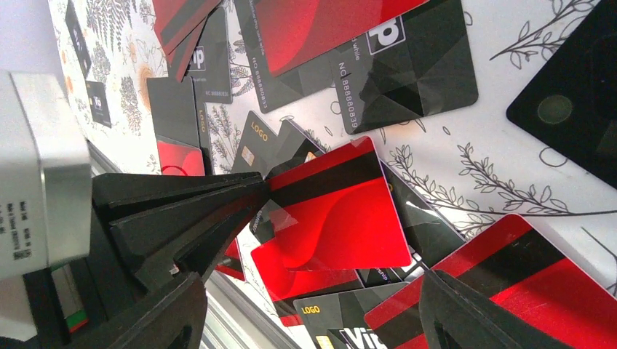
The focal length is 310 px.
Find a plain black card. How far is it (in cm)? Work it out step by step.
Location: (95, 87)
Opposite edges: (94, 82), (102, 124)
Span in pixels = √((102 - 94)² + (124 - 82)²) = 43 px
Actual span ≈ 5.2 cm
Depth = focal length · actual span / span in pixels = 310 · 5.2 / 43 = 37.5 cm
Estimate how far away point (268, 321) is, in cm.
21.7
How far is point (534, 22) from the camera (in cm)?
8.3
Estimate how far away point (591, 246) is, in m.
0.085
